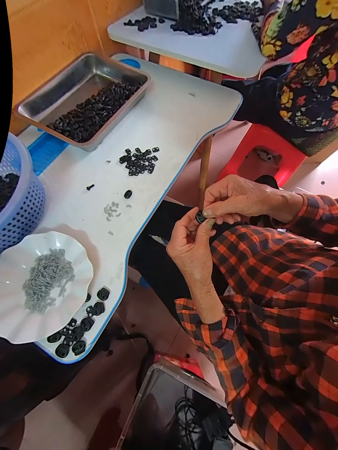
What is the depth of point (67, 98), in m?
0.453
